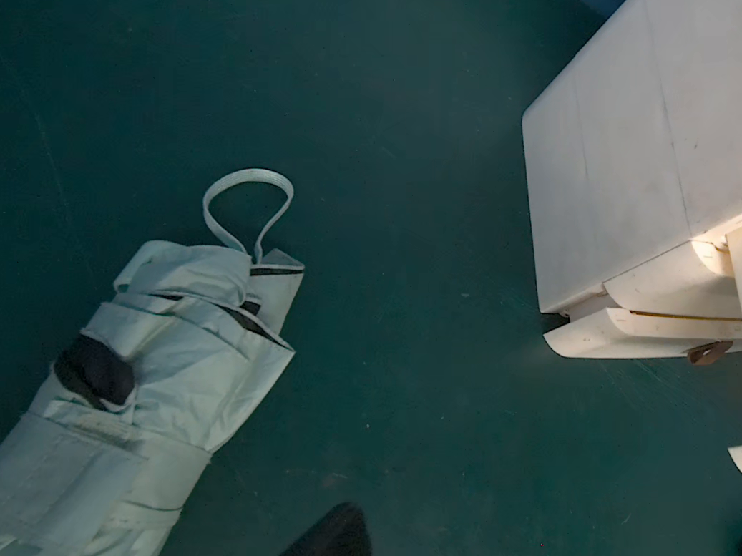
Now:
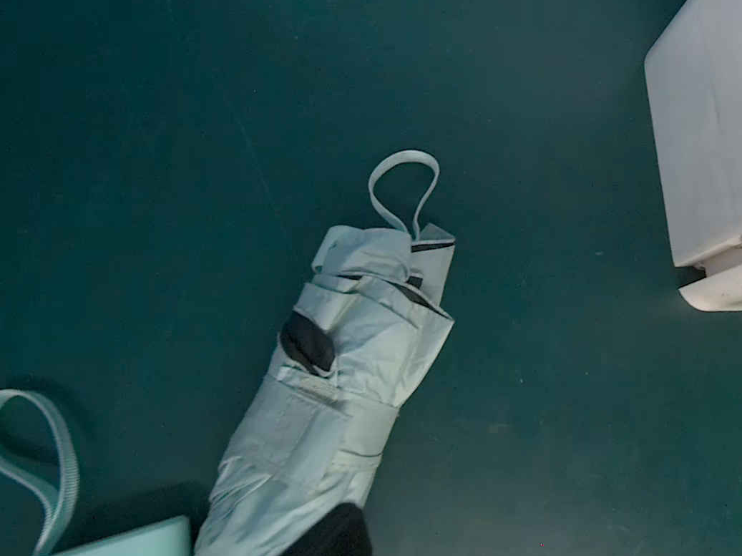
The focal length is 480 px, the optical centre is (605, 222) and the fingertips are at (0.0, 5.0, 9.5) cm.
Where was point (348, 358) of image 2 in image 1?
[152, 390]
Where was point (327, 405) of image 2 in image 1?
[114, 445]
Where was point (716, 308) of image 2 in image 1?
[578, 354]
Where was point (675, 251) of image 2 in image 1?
[542, 297]
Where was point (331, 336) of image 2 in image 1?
[132, 364]
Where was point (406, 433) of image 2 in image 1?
[217, 486]
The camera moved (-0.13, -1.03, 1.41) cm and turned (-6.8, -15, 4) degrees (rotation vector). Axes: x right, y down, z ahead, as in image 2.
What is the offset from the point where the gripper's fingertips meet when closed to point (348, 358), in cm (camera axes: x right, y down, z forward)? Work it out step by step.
Same point in image 1: (152, 390)
Lens distortion: small
Corrected for the turn = (152, 390) rotated by (6.8, 15, -4) degrees = (363, 327)
Shift in y = 327 - 358 = -31 px
Pixels from centre = 327 - 222 = 105 px
Depth = (focal length * move down - pixels from centre * move ahead) / shift = (480 * (-1.03) - 105 * 1.41) / (-31) = (-494.4 - 148.05) / (-31) = -642.45 / (-31) = 20.7 cm
Right of the camera ≈ -11.1 cm
Down from the camera ≈ 5.4 cm
From the fingertips = (right, down, depth) - fingertips = (-11.1, 5.4, 20.7) - (0.0, 5.0, 9.5) = (-11.1, 0.4, 11.2) cm
Between the fingers? no
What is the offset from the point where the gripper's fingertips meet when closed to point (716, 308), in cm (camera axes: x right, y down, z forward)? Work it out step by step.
Same point in image 1: (578, 354)
Lens distortion: small, but non-square pixels can throw off triangulation
Depth ≈ 34.4 cm
Right of the camera ≈ 7.9 cm
Down from the camera ≈ 5.7 cm
From the fingertips = (right, down, depth) - fingertips = (7.9, 5.7, 34.4) - (0.0, 5.0, 9.5) = (7.9, 0.7, 24.9) cm
Between the fingers? no
